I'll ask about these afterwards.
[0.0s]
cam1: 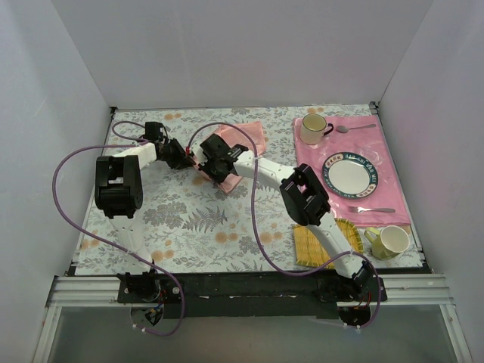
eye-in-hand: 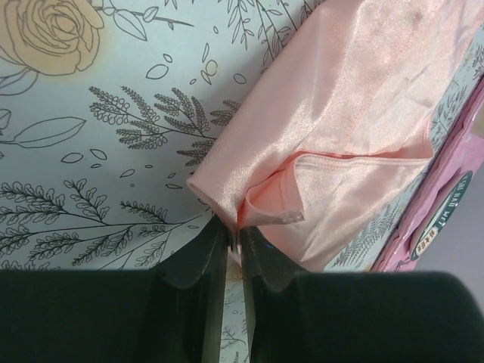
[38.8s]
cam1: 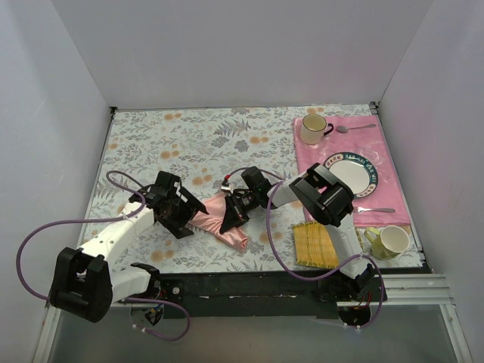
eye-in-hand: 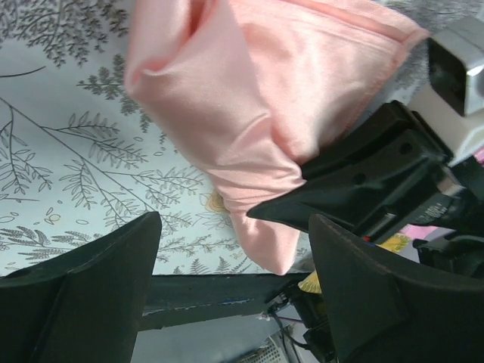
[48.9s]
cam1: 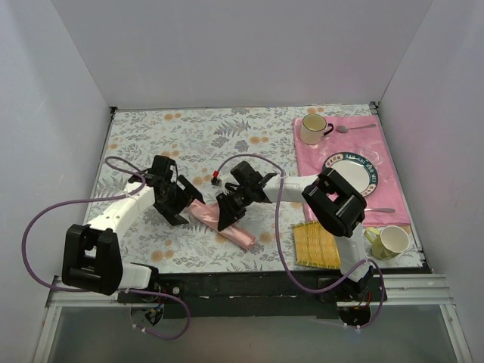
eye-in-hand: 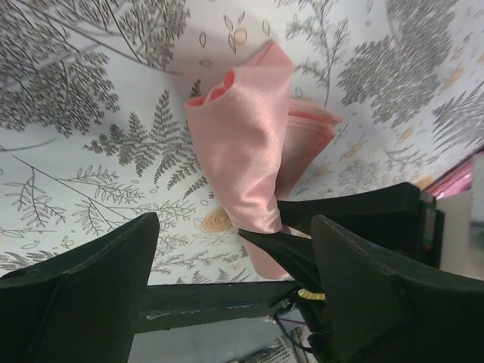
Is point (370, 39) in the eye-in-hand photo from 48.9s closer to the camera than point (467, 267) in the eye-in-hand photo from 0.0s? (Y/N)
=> Y
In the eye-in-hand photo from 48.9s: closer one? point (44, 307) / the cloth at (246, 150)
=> point (44, 307)
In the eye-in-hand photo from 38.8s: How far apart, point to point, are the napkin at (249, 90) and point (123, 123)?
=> 2.6 in
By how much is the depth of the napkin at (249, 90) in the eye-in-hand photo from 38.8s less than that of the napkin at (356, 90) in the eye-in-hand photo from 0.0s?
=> 2.3 in
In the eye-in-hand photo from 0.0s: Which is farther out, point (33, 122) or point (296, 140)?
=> point (296, 140)
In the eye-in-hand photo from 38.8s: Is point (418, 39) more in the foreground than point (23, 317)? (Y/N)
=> N
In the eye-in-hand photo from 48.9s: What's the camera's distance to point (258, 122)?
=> 5.6 in
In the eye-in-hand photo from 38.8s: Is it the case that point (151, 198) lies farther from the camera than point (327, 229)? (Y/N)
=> Y
